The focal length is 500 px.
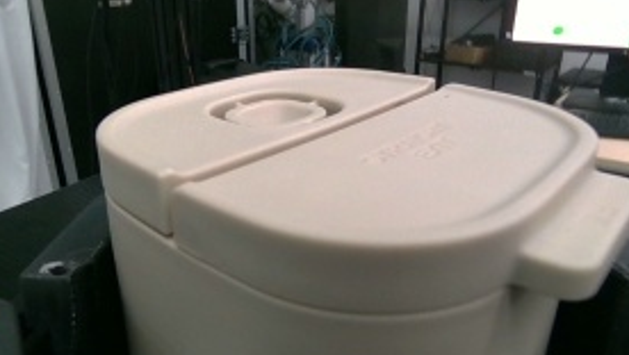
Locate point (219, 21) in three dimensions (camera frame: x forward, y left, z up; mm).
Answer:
(2308, 447, 733)

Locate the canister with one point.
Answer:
[331, 253]

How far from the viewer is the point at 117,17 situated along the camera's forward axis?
6.085 feet

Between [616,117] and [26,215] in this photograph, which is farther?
[616,117]

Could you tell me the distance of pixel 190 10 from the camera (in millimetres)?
1273

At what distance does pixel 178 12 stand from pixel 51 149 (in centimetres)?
88.9

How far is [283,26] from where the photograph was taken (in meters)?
2.549

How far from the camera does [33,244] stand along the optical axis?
0.276 meters

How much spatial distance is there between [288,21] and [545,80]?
1.351 meters

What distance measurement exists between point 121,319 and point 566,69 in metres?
2.811

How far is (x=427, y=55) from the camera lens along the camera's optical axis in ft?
9.966

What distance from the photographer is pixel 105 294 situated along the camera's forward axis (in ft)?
0.258

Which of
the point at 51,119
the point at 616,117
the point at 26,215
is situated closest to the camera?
the point at 26,215

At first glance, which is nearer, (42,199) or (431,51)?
(42,199)

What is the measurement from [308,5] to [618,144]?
5.340ft

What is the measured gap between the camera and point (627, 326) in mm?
75

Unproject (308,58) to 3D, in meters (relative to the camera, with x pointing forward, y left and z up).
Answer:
(2.315, 0.031, 0.555)

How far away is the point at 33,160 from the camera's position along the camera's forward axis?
1.634m
